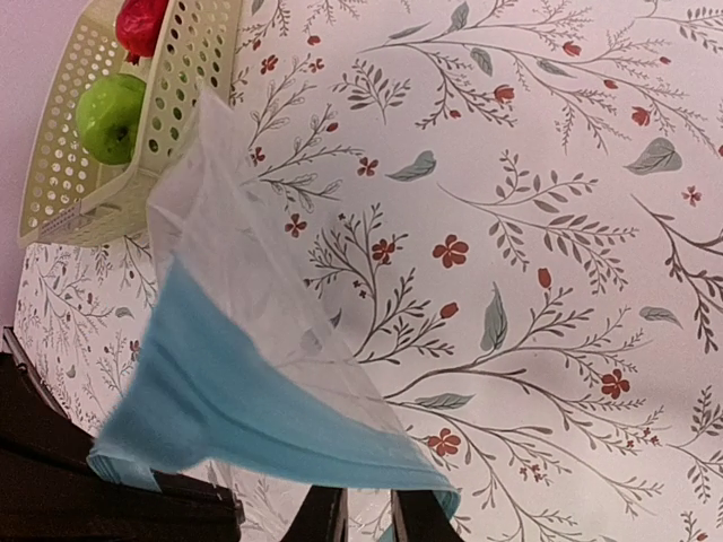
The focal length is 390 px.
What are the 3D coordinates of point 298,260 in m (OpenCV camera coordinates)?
(-0.037, -0.005, 0.221)

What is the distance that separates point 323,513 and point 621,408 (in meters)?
0.153

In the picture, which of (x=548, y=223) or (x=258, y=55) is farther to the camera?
(x=258, y=55)

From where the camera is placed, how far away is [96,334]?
300 millimetres

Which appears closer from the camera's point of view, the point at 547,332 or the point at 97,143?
the point at 547,332

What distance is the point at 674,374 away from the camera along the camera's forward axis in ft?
0.448

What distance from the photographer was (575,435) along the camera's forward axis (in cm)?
15.2

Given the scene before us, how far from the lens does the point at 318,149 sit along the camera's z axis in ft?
0.745

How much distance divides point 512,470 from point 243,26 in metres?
0.374

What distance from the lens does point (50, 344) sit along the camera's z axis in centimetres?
34.4

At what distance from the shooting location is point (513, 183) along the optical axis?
0.180 m

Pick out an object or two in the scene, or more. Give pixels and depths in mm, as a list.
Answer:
- basket (68, 192): 296 mm

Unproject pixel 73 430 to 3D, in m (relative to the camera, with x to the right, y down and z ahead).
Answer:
(-0.068, 0.038, 0.068)

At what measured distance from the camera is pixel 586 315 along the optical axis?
0.520ft

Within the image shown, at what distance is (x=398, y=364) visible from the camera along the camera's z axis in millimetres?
191

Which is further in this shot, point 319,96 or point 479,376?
point 319,96

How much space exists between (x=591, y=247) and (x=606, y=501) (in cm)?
12.7

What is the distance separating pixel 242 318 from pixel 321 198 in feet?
0.284
